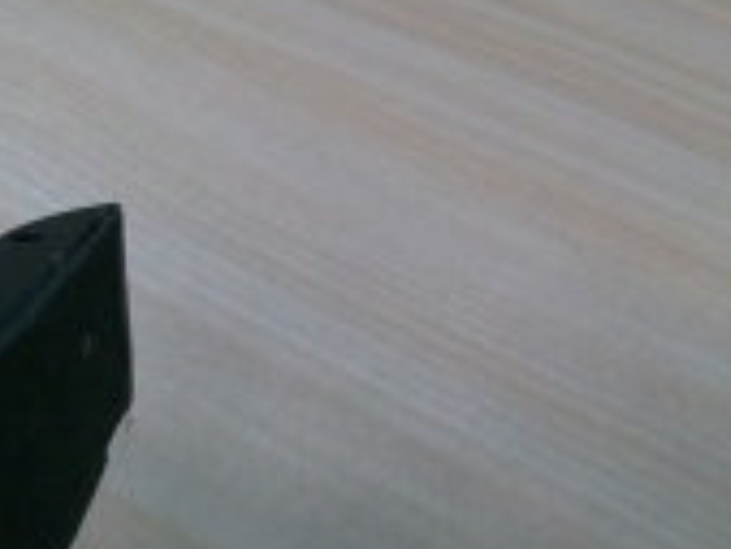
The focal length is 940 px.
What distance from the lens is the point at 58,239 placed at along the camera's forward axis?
0.285 feet

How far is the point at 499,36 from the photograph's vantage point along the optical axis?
184 mm

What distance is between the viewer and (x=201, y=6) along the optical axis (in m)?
0.18

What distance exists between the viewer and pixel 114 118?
16.5 centimetres

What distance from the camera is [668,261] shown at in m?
0.16

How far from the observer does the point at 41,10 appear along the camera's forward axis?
17.8cm

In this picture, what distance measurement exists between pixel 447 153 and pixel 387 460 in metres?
0.06

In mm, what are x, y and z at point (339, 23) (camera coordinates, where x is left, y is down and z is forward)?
(5, -50, 182)

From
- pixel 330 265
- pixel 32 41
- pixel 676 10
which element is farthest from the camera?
pixel 676 10

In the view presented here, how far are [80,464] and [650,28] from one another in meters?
0.15

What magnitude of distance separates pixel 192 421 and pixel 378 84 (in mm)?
73

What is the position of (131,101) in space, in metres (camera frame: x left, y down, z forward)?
(0.042, -0.031, 0.167)

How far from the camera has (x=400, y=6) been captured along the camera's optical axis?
0.19m

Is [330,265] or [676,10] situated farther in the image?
[676,10]

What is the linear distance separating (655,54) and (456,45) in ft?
0.13

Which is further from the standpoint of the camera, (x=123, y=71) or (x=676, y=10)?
(x=676, y=10)

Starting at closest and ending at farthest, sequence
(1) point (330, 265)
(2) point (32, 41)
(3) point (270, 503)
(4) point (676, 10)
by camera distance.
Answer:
(3) point (270, 503) < (1) point (330, 265) < (2) point (32, 41) < (4) point (676, 10)

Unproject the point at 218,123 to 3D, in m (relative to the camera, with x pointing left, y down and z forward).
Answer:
(0.026, -0.027, 0.166)

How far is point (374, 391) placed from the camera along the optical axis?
0.14 meters

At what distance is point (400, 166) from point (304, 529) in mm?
65

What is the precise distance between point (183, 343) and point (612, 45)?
0.10 meters

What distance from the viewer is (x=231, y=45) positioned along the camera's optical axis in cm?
17.7

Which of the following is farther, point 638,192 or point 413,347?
point 638,192
